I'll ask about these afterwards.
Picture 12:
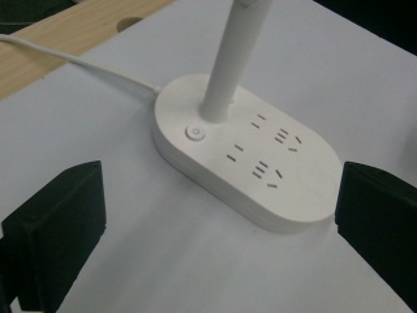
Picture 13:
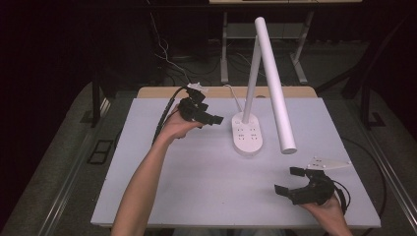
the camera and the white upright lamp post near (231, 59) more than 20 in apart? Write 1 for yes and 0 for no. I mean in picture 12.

0

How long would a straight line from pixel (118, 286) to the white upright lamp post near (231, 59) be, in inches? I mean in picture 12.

~6.8 in

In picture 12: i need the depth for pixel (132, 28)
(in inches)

~13.0 in

